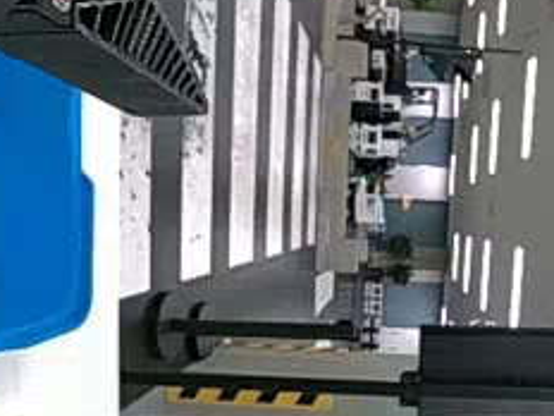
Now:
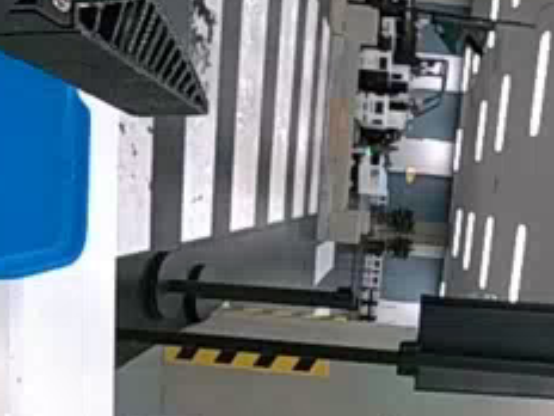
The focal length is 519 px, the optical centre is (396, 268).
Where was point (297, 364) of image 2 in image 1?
[299, 399]
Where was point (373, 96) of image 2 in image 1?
[366, 126]
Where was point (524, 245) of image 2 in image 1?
[522, 266]
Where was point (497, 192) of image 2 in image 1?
[493, 215]
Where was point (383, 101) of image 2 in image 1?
[376, 131]
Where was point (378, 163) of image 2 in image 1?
[374, 192]
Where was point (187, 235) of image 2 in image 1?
[187, 274]
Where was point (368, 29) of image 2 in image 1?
[359, 63]
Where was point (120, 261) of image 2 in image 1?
[122, 303]
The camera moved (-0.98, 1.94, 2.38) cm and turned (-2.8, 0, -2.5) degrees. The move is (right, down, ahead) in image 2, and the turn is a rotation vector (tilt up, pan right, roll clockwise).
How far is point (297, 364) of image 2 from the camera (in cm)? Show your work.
Same point in image 1: (299, 399)
Lens distortion: small
Corrected for the turn = (299, 399) rotated by (2.8, 0, 2.5) degrees = (295, 368)
Shift in y = 368 - 364 = 4 px, too small to triangulate
Estimated depth ≈ 245.3 cm
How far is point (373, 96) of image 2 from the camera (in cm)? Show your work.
Same point in image 1: (366, 126)
Lens distortion: small
Corrected for the turn = (366, 126) rotated by (2.8, 0, 2.5) degrees = (372, 97)
Shift in x = 372 - 373 = -1 px, too small to triangulate
Estimated depth ≈ 909.5 cm
